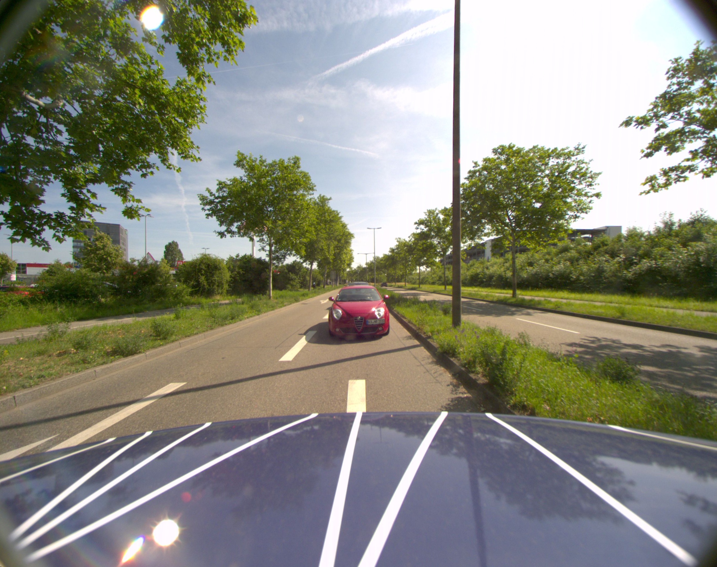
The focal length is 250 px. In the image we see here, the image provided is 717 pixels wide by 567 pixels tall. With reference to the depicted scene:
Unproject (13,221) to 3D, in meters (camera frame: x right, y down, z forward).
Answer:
(-8.20, -1.52, 5.95)

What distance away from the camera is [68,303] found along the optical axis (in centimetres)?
1229

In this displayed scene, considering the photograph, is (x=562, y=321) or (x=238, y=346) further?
(x=562, y=321)

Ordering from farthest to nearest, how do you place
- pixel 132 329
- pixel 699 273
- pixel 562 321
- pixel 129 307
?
1. pixel 699 273
2. pixel 129 307
3. pixel 562 321
4. pixel 132 329

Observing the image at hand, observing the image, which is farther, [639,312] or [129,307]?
[129,307]

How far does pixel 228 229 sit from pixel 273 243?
15.2 feet

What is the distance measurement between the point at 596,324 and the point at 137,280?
79.3 ft

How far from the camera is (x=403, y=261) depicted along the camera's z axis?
212ft

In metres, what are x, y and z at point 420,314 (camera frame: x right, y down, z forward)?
(2.38, 1.08, 9.86)

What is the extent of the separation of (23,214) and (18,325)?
695 centimetres

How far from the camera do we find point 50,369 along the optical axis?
4.61 m

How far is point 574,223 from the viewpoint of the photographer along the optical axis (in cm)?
1766

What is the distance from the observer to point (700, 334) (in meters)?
7.19

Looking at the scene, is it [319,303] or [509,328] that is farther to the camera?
[319,303]

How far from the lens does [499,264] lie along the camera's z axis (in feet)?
148

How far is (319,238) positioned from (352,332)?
914 inches

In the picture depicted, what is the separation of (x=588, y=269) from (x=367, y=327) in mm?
29434

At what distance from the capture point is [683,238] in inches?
806

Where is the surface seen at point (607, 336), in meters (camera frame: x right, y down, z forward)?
(7.68, 1.54, 7.81)

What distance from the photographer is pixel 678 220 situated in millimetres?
22984

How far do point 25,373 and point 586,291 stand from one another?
34.0 m

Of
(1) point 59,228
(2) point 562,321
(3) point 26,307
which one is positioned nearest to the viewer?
(1) point 59,228

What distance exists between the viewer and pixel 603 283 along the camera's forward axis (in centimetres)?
2308
